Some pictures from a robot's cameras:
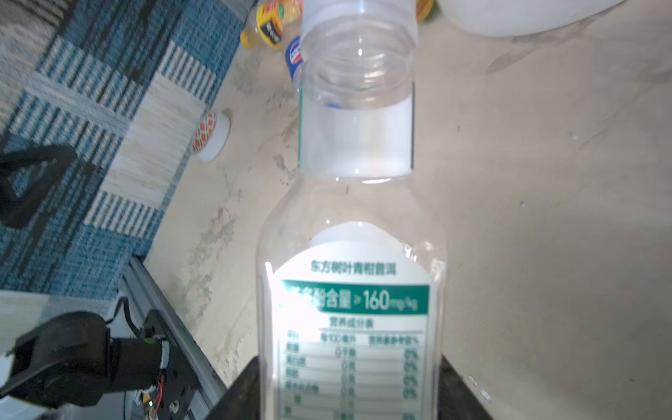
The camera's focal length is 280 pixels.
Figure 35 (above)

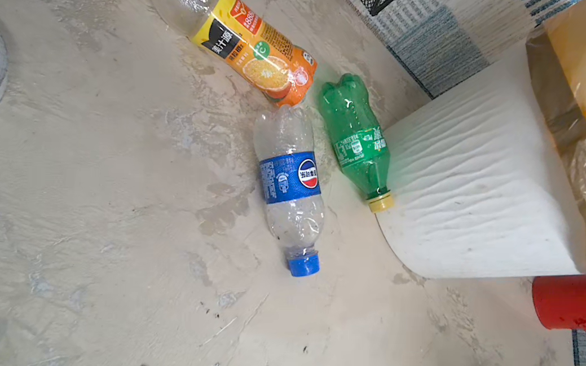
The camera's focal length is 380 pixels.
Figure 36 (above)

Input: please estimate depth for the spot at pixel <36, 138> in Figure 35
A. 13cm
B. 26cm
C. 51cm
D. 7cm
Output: C.
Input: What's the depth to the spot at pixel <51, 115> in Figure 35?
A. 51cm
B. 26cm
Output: A.
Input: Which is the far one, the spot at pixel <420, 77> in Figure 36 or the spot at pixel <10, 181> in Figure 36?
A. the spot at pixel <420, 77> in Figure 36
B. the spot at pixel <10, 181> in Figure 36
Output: A.
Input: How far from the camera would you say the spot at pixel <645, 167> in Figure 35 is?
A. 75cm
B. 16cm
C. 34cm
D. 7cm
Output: B.
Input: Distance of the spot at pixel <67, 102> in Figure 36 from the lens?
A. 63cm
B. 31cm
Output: B.
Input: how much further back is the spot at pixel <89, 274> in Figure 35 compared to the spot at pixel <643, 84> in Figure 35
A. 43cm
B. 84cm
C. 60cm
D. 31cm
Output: A.
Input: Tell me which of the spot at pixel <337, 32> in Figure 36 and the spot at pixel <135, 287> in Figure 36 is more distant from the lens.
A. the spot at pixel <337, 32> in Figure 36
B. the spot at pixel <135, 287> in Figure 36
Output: A.
